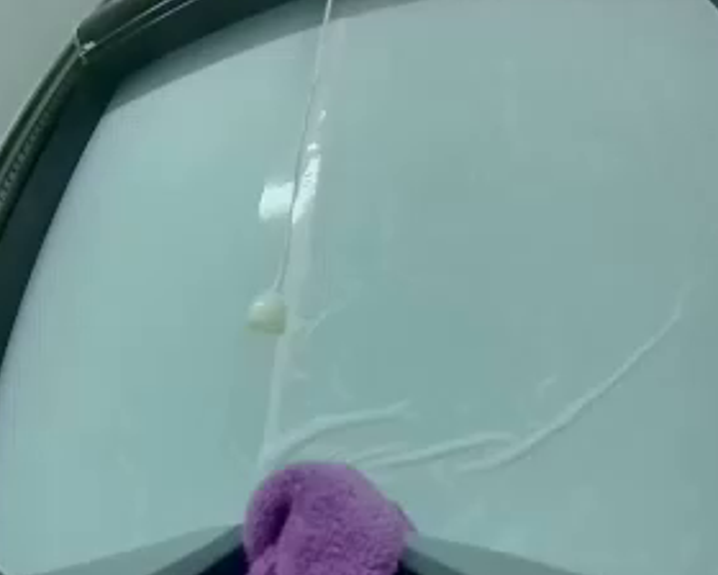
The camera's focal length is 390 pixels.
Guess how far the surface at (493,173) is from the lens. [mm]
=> 246
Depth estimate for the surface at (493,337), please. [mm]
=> 201
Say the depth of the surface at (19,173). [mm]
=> 384
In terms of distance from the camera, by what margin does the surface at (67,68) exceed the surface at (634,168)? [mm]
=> 234
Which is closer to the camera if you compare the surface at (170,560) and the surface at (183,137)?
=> surface at (170,560)
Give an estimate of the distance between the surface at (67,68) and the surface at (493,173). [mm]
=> 607
